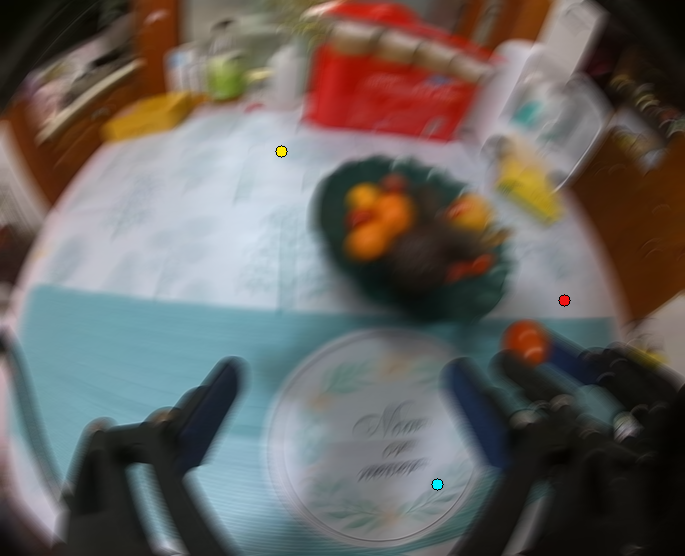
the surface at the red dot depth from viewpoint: 29.9 cm.
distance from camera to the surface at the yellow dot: 33.9 cm.
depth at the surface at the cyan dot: 17.3 cm.
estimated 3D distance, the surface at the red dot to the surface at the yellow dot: 48.7 cm.
